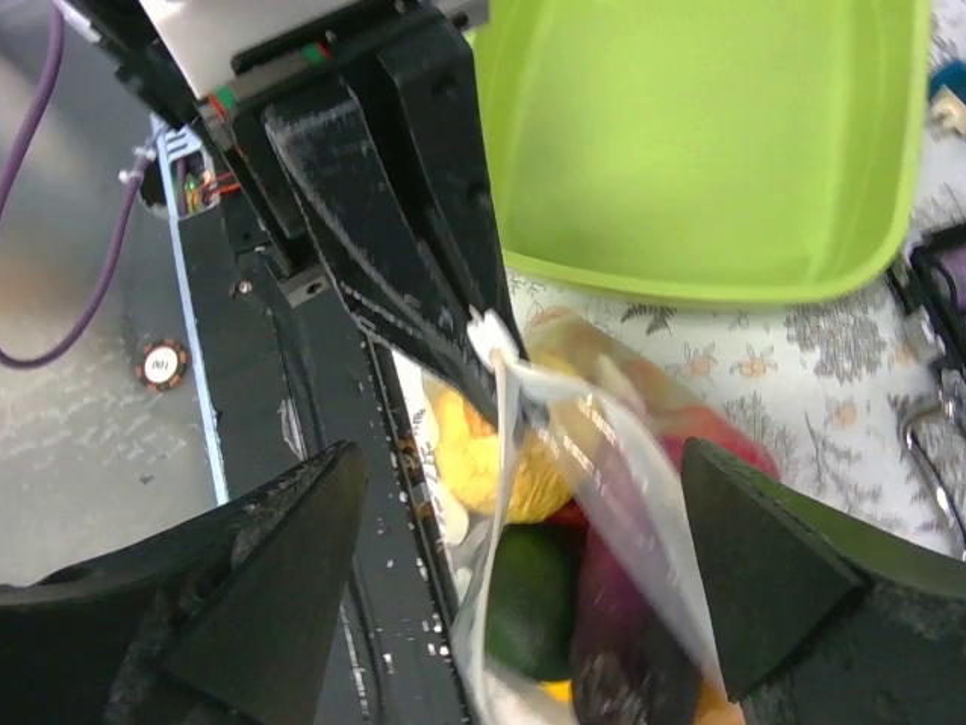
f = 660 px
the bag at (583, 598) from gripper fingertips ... 97 mm.
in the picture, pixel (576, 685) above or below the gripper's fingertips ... Below.
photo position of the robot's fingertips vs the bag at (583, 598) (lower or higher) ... Higher.
